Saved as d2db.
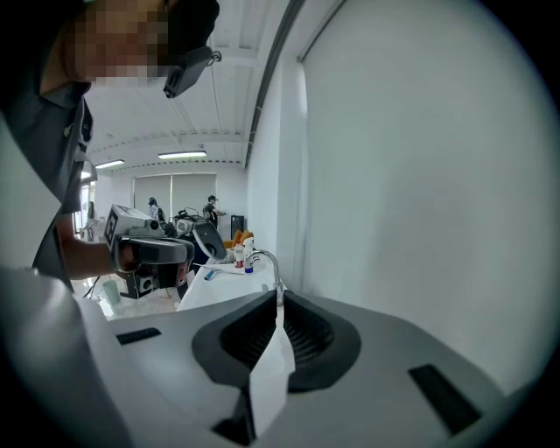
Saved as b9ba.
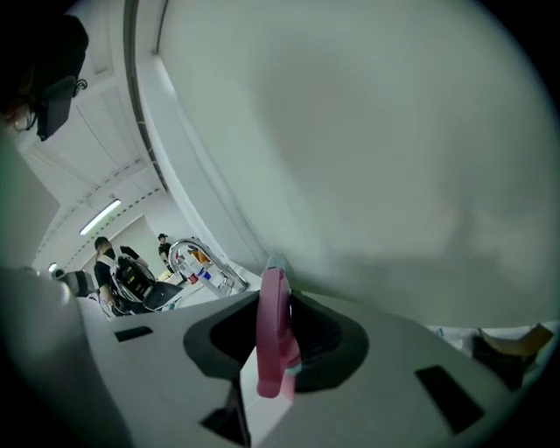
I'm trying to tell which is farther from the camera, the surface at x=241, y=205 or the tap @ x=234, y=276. the surface at x=241, y=205
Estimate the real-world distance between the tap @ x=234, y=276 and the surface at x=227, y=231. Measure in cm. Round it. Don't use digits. thirty-two centimetres
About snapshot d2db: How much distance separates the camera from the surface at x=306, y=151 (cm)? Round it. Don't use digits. seventy-six centimetres
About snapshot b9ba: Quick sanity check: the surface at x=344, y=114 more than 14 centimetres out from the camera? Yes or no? yes
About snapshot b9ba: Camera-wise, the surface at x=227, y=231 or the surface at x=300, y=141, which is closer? the surface at x=300, y=141
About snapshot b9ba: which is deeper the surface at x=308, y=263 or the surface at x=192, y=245 the surface at x=308, y=263
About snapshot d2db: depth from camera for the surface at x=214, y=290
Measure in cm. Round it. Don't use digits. sixty-five centimetres
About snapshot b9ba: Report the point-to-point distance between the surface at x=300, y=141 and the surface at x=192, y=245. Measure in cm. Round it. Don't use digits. forty-one centimetres
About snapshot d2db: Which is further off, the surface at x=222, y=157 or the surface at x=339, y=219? the surface at x=222, y=157
